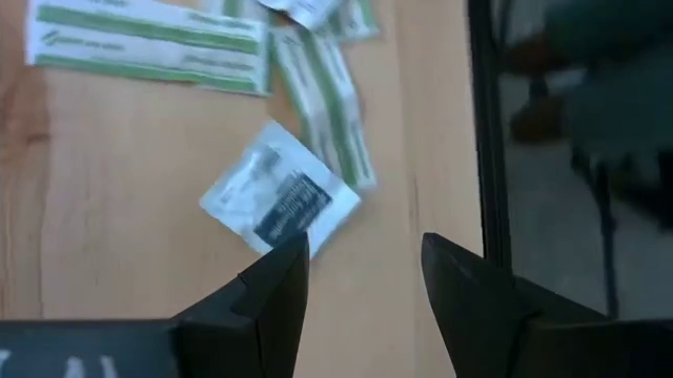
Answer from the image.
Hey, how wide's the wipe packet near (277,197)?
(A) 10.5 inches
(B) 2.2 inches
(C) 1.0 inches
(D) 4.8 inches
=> (B)
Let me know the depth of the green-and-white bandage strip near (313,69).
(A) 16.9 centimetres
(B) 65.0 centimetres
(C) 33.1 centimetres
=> (A)
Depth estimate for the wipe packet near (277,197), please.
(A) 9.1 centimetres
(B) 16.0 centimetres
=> (B)
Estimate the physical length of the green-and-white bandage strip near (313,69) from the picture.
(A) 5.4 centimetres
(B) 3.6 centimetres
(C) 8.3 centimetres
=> (C)
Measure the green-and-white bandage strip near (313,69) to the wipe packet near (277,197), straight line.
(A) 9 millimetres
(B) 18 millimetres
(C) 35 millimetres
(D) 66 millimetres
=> (D)
